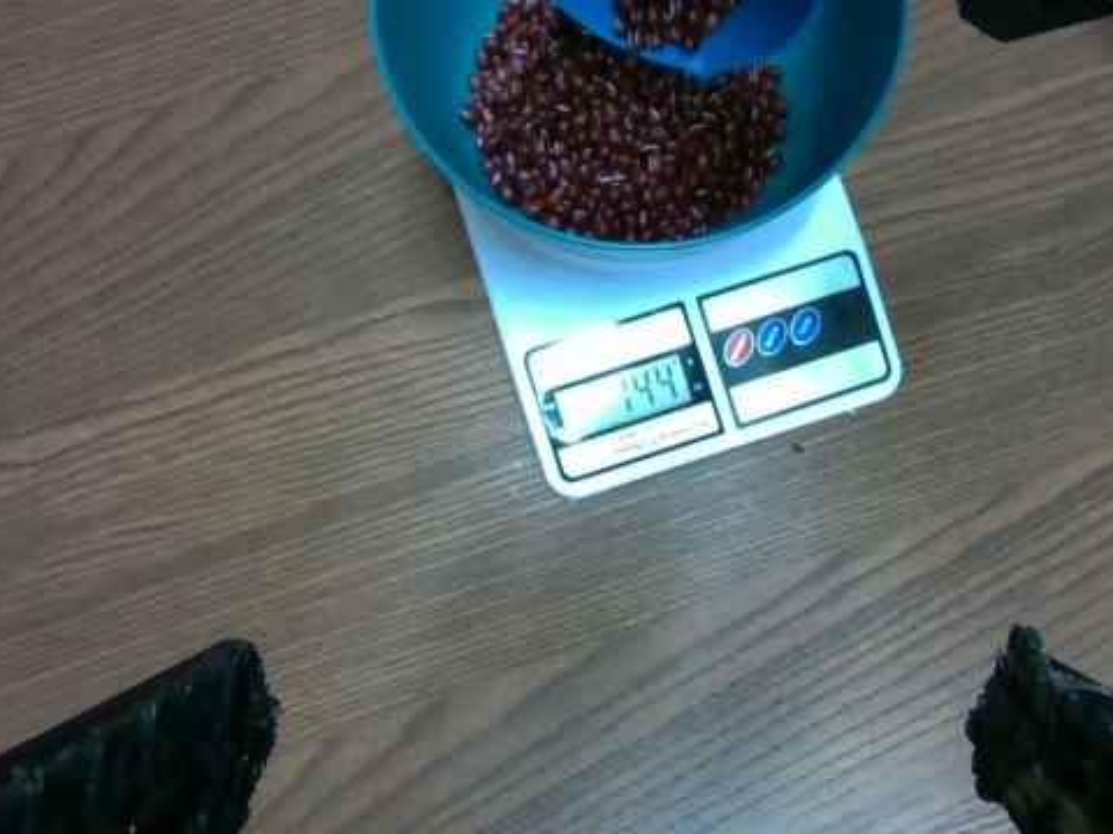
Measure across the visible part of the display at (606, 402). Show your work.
Actual size ≈ 5.2 cm
Edge pixels: (562, 417), (686, 377)
Apparent size = √((686 - 562)² + (417 - 377)²) = 130 px
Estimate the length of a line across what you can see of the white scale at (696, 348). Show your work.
Actual size ≈ 15.2 cm
Edge pixels: (506, 350), (863, 241)
Apparent size = √((863 - 506)² + (350 - 241)²) = 373 px
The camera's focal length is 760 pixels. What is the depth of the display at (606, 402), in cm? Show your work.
Distance from the camera = focal length · actual size / apparent size = 760 · 5.2 / 130 = 30.4 cm
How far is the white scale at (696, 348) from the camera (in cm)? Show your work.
Distance from the camera = focal length · actual size / apparent size = 760 · 15.2 / 373 = 31.0 cm
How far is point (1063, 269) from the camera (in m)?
0.330
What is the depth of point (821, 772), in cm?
30.7
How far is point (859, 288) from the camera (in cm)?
30.7
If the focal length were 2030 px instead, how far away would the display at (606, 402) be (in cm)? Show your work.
Distance from the camera = focal length · actual size / apparent size = 2030 · 5.2 / 130 = 81.2 cm
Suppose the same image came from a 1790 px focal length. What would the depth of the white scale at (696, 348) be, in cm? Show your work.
Distance from the camera = focal length · actual size / apparent size = 1790 · 15.2 / 373 = 72.9 cm
